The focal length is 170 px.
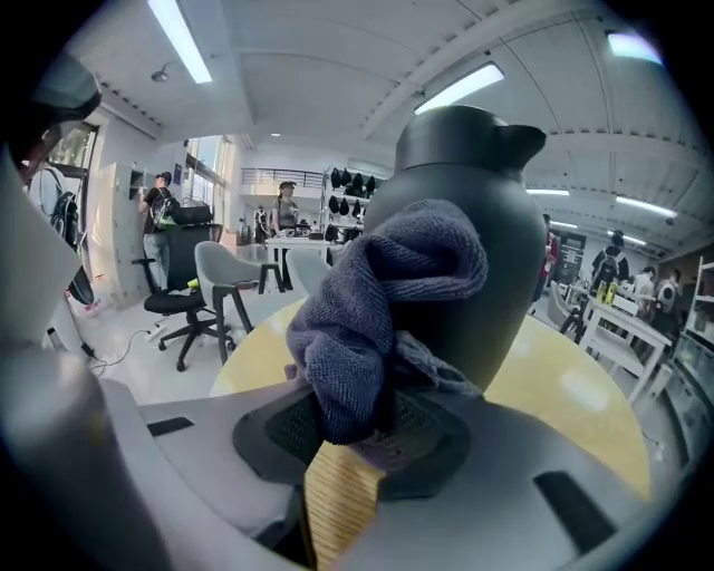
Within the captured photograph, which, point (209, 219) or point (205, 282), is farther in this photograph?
point (209, 219)

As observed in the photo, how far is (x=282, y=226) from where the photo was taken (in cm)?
209.5

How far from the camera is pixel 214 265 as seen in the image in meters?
0.759

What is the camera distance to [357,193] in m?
2.547

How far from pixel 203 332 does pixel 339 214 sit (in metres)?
2.339

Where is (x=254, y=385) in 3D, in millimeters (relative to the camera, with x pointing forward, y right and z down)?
(135, -99, 92)

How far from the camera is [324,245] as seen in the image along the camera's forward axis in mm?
1618

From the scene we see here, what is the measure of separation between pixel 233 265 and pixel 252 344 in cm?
98.5

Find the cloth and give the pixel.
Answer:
[378,302]

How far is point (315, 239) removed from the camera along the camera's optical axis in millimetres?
1967

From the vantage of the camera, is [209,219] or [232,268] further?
[209,219]

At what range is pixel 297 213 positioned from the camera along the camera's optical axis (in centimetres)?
218.5

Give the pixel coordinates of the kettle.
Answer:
[486, 212]

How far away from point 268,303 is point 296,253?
0.446 metres

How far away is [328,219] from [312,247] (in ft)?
3.620

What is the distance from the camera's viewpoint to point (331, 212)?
241.1cm

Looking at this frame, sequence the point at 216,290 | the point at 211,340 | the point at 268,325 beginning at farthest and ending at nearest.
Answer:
the point at 211,340
the point at 216,290
the point at 268,325

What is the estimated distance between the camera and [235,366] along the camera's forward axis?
0.149 meters

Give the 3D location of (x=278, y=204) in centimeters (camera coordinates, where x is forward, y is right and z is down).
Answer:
(202.9, -108.1, -116.6)
